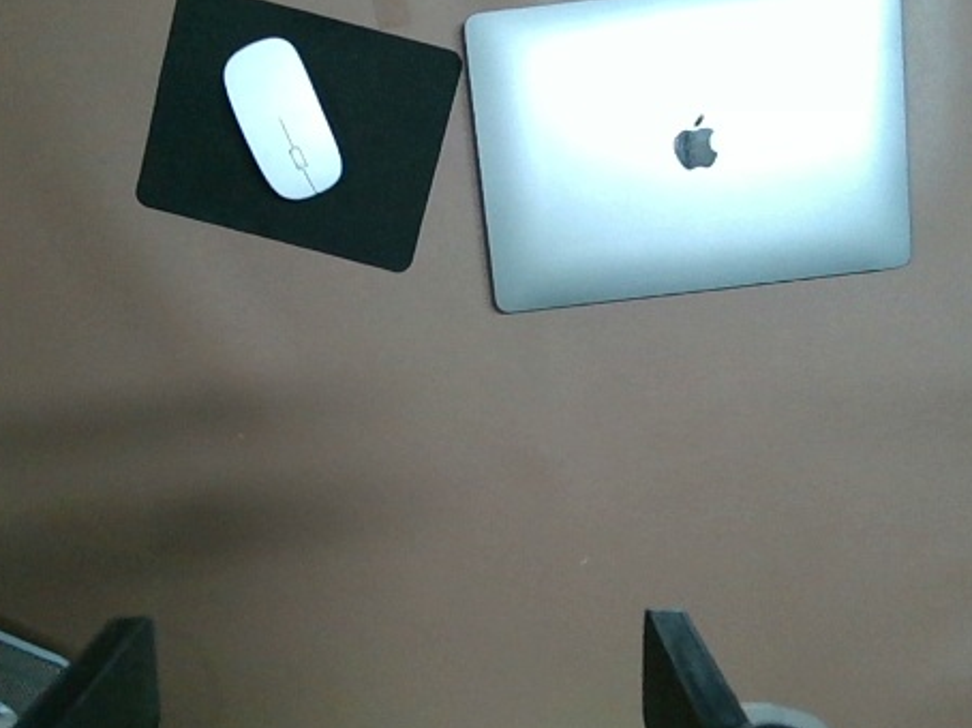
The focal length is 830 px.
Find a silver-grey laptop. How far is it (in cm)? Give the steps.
Pixel: (703, 138)
Edge pixels: (481, 164), (904, 114)
Size in the image = √((904 - 481)² + (164 - 114)²) = 426 px
Real size ≈ 30.1 cm
Distance = focal length · real size / size in the image = 830 · 30.1 / 426 = 58.6 cm
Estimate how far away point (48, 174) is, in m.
0.601
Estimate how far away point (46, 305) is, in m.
0.615
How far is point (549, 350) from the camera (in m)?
0.615
